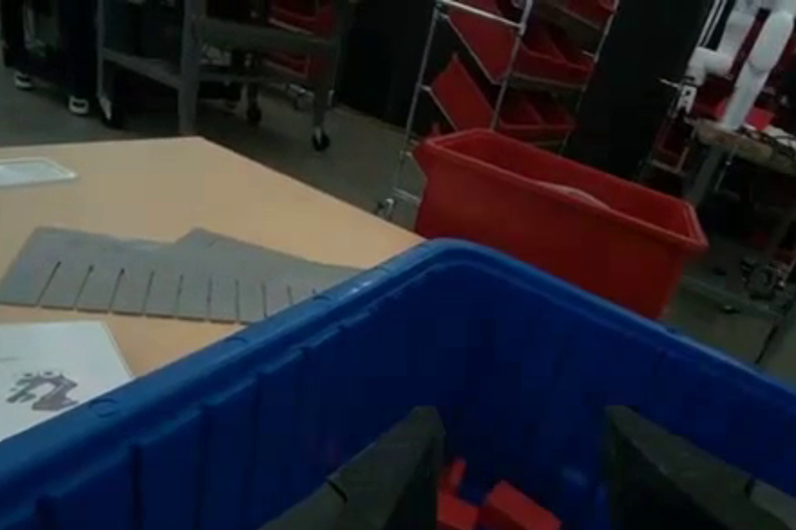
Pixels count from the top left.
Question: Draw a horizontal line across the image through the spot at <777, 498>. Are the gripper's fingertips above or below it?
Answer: above

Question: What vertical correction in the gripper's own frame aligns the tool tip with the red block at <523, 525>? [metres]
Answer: down by 0.241 m

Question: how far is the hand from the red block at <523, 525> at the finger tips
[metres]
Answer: about 0.370 m

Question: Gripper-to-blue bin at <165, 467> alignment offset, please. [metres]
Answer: left by 0.124 m, then down by 0.067 m

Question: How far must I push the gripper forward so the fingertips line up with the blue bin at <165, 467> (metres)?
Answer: about 0.091 m

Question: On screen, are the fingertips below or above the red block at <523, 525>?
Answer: above

